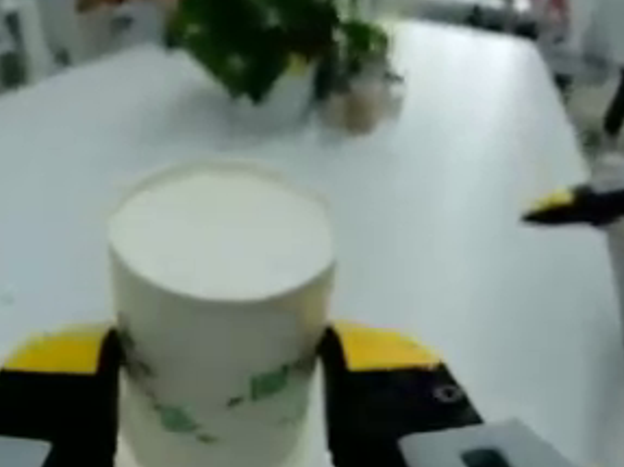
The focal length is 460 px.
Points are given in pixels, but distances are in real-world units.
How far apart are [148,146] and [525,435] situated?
0.71 m

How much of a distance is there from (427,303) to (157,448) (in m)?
0.38

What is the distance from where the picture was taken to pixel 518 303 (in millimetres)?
461

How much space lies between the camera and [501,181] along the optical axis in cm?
67.7

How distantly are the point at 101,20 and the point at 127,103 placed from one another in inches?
30.64

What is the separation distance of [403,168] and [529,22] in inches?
114.69

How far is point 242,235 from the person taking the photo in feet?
0.32

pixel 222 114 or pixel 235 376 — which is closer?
pixel 235 376

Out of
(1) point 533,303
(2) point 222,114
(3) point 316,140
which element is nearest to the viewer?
(1) point 533,303

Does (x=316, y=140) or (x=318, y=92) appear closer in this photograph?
(x=316, y=140)

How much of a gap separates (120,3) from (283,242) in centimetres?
154.3

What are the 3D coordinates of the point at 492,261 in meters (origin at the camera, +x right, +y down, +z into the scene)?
(0.213, 0.041, 0.518)

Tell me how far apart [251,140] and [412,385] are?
2.257 feet

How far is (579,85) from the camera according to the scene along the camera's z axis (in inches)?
100.81

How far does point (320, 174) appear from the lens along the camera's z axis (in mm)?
660

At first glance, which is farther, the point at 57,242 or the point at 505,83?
the point at 505,83

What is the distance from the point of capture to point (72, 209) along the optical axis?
53.4 cm

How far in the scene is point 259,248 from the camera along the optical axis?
0.313 feet

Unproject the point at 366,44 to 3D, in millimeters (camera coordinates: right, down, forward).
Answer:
(98, -302, 716)

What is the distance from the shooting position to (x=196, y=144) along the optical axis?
2.341ft

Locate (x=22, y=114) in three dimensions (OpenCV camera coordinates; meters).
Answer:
(-0.572, -0.222, 0.771)

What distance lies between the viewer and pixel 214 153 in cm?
69.5

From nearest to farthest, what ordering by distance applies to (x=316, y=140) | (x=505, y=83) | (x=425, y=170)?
(x=425, y=170) → (x=316, y=140) → (x=505, y=83)
